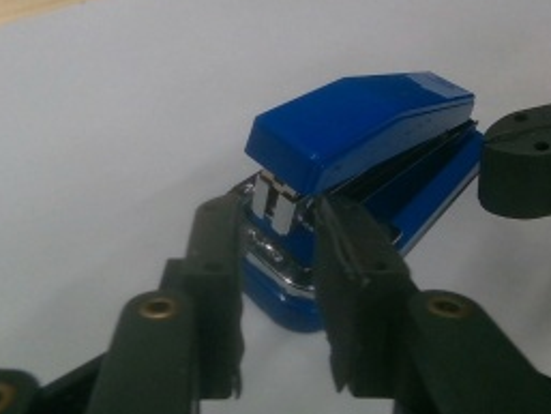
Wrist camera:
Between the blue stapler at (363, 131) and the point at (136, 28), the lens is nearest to the blue stapler at (363, 131).
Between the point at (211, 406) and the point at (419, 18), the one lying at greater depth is the point at (419, 18).
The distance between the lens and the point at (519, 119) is 12.3 cm.
